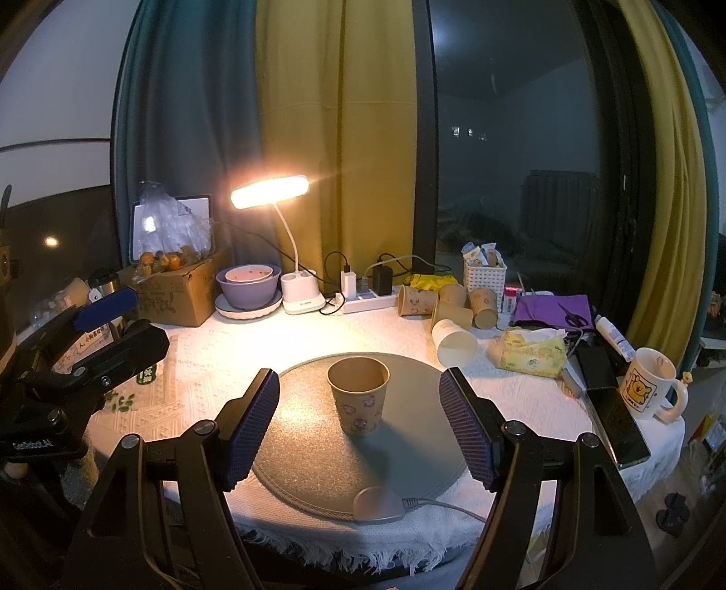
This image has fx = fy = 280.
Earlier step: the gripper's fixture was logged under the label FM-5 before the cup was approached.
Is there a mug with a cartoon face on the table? Yes, there is.
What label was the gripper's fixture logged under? The fixture was logged under the label FM-5.
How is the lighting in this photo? The room is fairly dim, with a bright warm glow coming from the lamp on the table.
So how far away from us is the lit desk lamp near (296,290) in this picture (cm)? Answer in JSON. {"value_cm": 69.1}
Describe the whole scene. A table with a white cloth stands by a dark window with yellow and blue-green curtains. A patterned paper cup sits on a round grey mat in the middle, with two black gripper arms in front of it. Around it are a lit lamp, stacked bowls, a cardboard box, more paper cups, a tissue pack, a phone and a mug.
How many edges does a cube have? Twelve edges.
